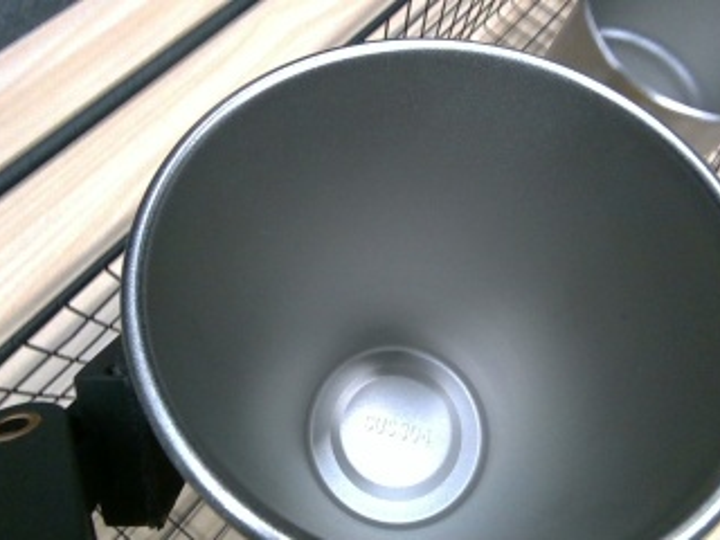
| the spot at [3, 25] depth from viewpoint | 109.1 centimetres |
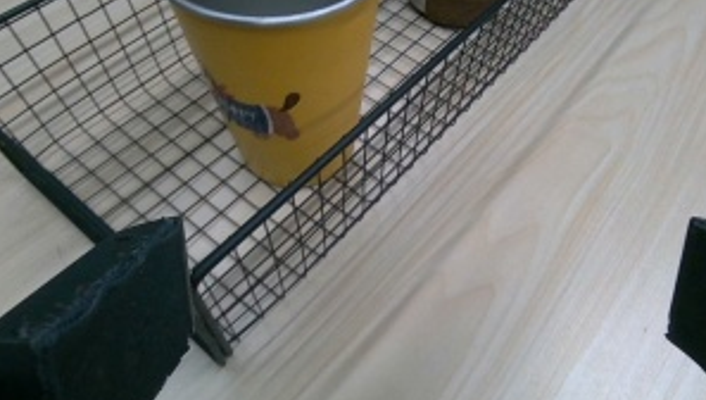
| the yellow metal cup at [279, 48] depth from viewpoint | 16.9 centimetres |
